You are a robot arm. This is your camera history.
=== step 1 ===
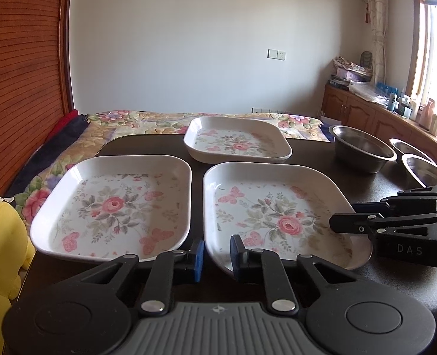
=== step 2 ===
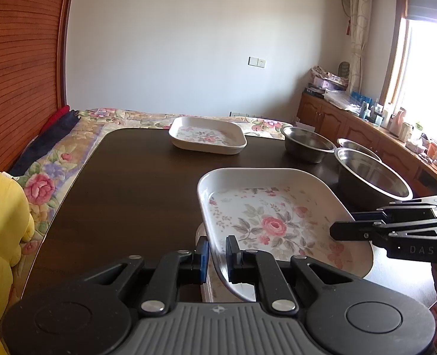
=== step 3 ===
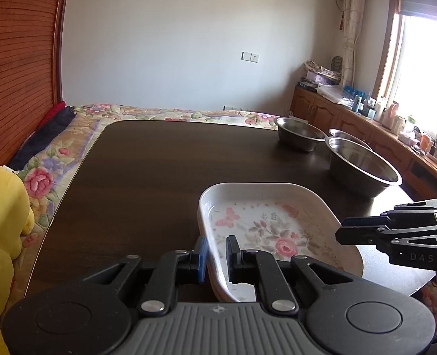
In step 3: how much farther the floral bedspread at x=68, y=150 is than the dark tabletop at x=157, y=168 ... 38 cm
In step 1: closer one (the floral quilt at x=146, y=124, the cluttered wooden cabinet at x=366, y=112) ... the floral quilt
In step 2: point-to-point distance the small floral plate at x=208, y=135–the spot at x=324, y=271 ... 40 cm
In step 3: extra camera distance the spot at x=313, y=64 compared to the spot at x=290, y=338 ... 187 cm
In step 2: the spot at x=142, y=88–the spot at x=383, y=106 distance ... 217 cm
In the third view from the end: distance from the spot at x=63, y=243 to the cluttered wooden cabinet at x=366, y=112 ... 190 cm
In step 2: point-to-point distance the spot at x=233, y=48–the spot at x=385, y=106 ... 145 cm
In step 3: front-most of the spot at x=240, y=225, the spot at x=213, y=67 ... the spot at x=240, y=225
